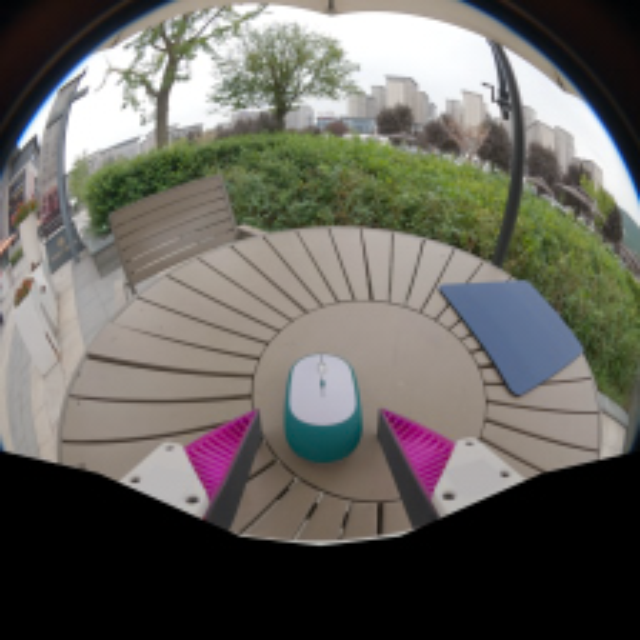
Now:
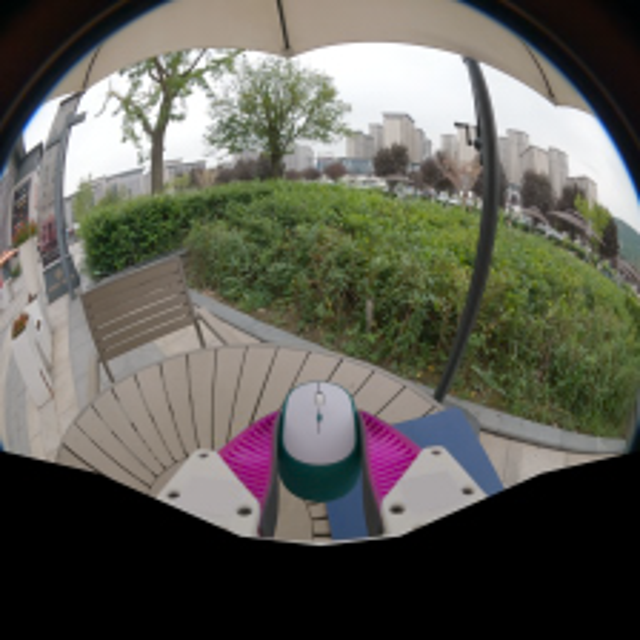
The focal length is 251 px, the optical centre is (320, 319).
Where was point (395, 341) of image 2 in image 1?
hidden
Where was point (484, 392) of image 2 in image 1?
hidden
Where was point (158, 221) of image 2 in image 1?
[167, 172]
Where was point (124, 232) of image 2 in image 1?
[133, 185]
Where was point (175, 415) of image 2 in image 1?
[271, 280]
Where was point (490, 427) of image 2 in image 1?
hidden
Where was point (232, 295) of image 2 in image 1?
hidden
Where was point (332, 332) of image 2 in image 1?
hidden
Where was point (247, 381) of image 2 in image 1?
[343, 250]
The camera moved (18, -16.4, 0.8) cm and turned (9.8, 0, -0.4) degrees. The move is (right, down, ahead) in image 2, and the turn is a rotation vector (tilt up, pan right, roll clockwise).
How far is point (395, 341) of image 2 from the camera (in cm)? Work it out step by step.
Same point in image 1: hidden, so can't triangulate
Depth by eye: about 149.3 cm
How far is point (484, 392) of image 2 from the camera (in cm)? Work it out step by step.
Same point in image 1: hidden, so can't triangulate
Depth by eye: about 124.4 cm
